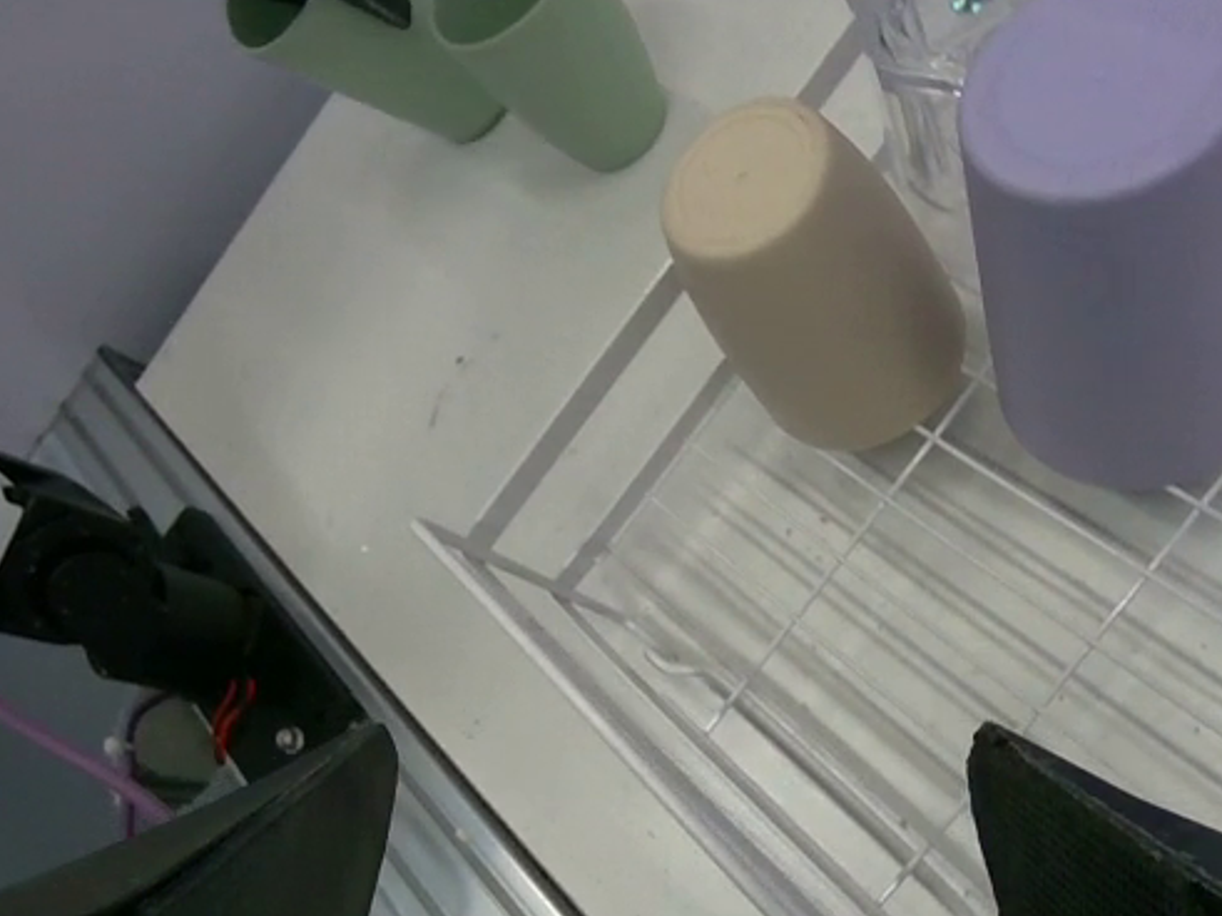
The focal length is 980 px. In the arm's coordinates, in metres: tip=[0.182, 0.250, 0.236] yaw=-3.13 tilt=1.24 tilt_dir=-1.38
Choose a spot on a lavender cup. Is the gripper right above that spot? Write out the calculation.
Lavender cup: at (1138, 220)
Where the gripper would land: (984, 825)
Gap right in the image ~ 0.076 m
Gap up in the image ~ 0.104 m
Image right, in the arm's axes = (cos(yaw), sin(yaw)) = (cos(-3.13), sin(-3.13)) = (-1.000, -0.012)
Image up, in the arm's axes = (-sin(yaw), cos(yaw)) = (0.012, -1.000)
Move = gap right * image right + gap up * image up = 0.076 * (-1.000, -0.012) + 0.104 * (0.012, -1.000) = (-0.075, -0.105) m
New position = tip + move = (0.182, 0.250) + (-0.075, -0.105) = (0.107, 0.145) m
Distance to move = sqrt((-0.075)**2 + (-0.105)**2) = 0.129 m
Lined up (within 0.02 m)? 0.129 >= 0.02, so no
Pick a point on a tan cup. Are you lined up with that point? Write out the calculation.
Tan cup: at (815, 267)
Where the gripper would land: (984, 825)
Gap right in the image ~ -0.003 m
Gap up in the image ~ 0.139 m
Image right, in the arm's axes = (cos(yaw), sin(yaw)) = (cos(-3.13), sin(-3.13)) = (-1.000, -0.012)
Image up, in the arm's axes = (-sin(yaw), cos(yaw)) = (0.012, -1.000)
Move = gap right * image right + gap up * image up = -0.003 * (-1.000, -0.012) + 0.139 * (0.012, -1.000) = (0.005, -0.139) m
New position = tip + move = (0.182, 0.250) + (0.005, -0.139) = (0.187, 0.111) m
Distance to move = sqrt(0.005**2 + (-0.139)**2) = 0.139 m
Lined up (within 0.02 m)? 0.139 >= 0.02, so no
